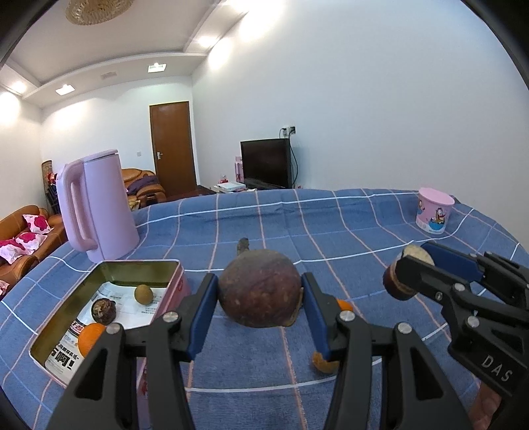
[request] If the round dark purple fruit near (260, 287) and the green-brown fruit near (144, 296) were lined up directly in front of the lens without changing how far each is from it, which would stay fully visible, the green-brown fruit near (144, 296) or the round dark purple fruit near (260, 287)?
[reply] The round dark purple fruit.
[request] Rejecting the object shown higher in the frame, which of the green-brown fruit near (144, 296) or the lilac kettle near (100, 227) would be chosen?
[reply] The green-brown fruit.
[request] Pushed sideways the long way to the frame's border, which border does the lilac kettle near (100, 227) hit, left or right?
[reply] Right.
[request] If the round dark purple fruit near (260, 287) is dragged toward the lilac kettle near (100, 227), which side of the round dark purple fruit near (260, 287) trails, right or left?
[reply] Right.
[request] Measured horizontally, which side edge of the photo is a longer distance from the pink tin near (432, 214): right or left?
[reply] Left.
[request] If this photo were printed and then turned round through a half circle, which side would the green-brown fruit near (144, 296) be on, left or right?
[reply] Right.
